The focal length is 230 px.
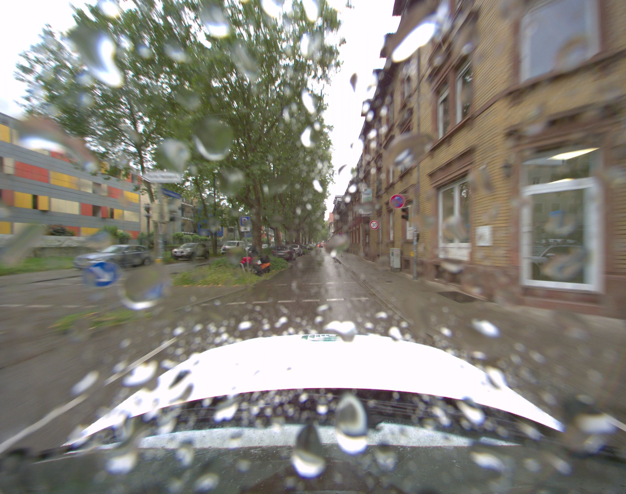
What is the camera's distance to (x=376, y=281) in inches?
382

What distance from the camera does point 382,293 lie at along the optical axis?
291 inches

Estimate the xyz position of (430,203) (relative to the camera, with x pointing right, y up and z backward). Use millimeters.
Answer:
(4266, 1559, -8844)

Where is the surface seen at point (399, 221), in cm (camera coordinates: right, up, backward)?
(440, 128, -1264)

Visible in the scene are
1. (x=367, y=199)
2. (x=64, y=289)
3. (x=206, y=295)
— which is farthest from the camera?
(x=367, y=199)

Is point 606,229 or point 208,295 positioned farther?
point 208,295

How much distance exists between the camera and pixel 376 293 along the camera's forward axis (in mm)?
7527

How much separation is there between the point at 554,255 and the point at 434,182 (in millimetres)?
4241

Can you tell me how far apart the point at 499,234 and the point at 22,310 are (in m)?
10.4

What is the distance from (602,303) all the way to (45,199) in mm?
37740

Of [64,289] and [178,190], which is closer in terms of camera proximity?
[64,289]

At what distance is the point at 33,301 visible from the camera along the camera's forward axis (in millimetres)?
4764

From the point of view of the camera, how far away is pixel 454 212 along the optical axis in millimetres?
9262

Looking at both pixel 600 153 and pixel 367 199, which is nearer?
pixel 600 153

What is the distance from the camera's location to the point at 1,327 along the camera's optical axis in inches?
179

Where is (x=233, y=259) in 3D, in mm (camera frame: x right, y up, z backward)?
(-5213, -832, -14580)

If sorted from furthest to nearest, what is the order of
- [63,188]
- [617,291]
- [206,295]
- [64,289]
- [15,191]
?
1. [63,188]
2. [15,191]
3. [206,295]
4. [64,289]
5. [617,291]

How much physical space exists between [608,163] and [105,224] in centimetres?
4132

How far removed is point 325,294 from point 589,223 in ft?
20.8

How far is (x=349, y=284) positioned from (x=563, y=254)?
6032 mm

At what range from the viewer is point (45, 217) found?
23.4m

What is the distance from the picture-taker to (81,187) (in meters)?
27.0

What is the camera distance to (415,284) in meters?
8.21
